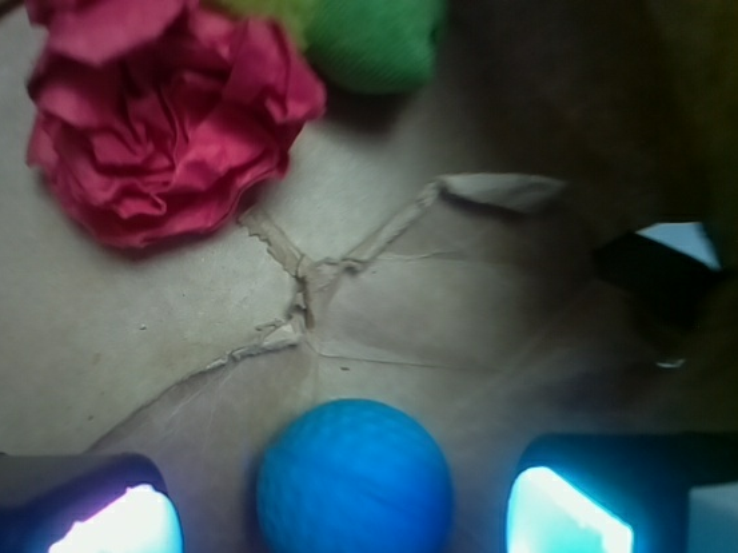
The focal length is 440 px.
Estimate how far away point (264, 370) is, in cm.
10.3
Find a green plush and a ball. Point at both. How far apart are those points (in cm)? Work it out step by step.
Green plush: pixel (370, 46), depth ≈ 8.9 cm
Ball: pixel (355, 501), depth ≈ 8.0 cm
Gap in the image plane ≈ 9.1 cm
Depth gap = 8.9 − 8.0 = 0.9 cm
Distance = √(gap in the image plane² + depth gap²) = √(9.1² + 0.9²) = 9.1 cm
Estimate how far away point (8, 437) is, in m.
0.096
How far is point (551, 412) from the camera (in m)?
0.109
